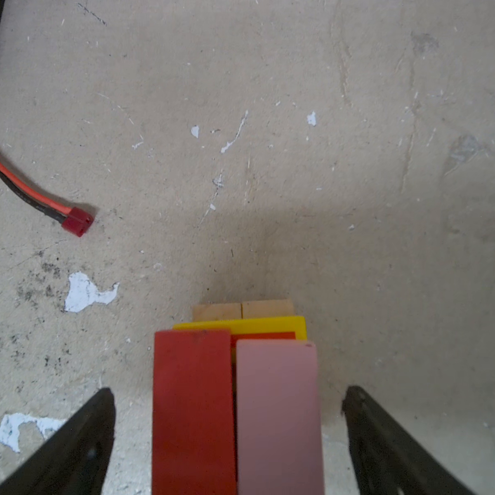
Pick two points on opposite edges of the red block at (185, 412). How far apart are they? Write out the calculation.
Real size ~ 2.9 cm
Edge pixels: (152, 412), (233, 412)
Apparent size = 233 - 152 = 81 px
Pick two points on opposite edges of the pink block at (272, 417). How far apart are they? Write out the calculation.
Real size ~ 2.8 cm
Edge pixels: (236, 418), (319, 416)
Apparent size = sqrt((319 - 236)**2 + (418 - 416)**2) = 83 px
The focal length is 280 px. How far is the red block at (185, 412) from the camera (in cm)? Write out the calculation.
Depth = focal length * real size / apparent size = 280 * 2.9 / 81 = 10.0 cm
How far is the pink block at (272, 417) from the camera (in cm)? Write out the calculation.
Depth = focal length * real size / apparent size = 280 * 2.8 / 83 = 9.4 cm
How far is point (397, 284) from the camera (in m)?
0.146
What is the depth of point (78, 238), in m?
0.164
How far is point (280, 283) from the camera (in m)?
0.151
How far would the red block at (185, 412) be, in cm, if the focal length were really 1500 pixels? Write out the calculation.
Depth = focal length * real size / apparent size = 1500 * 2.9 / 81 = 53.7 cm
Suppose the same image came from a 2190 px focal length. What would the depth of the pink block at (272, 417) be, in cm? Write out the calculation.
Depth = focal length * real size / apparent size = 2190 * 2.8 / 83 = 73.9 cm
